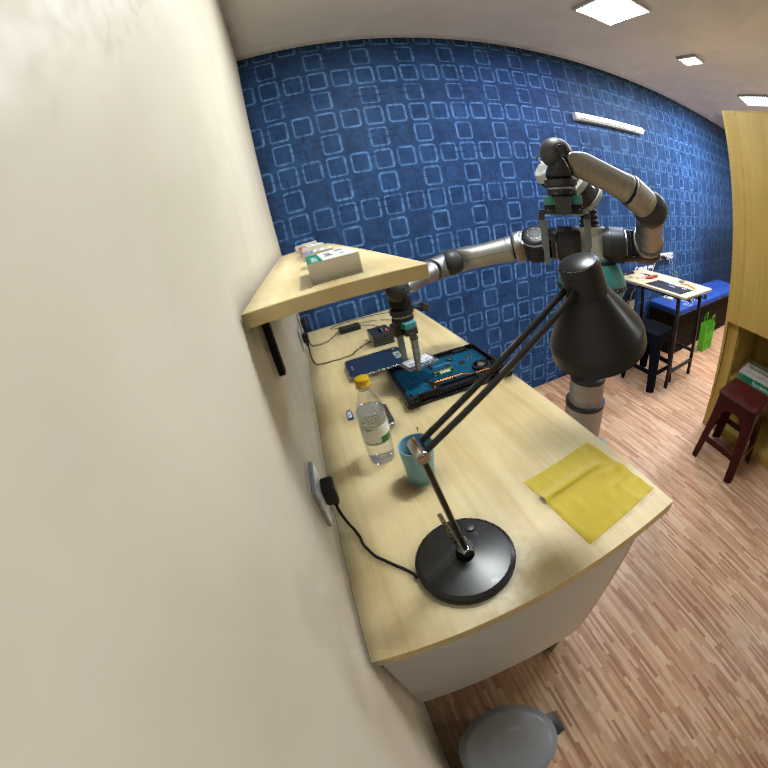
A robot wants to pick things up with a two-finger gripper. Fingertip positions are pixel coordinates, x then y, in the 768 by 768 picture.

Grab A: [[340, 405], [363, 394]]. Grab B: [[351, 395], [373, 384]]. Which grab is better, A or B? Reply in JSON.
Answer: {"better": "B", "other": "finger_hits_object"}

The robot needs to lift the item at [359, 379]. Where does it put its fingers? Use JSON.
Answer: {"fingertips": [[352, 394], [376, 387]]}

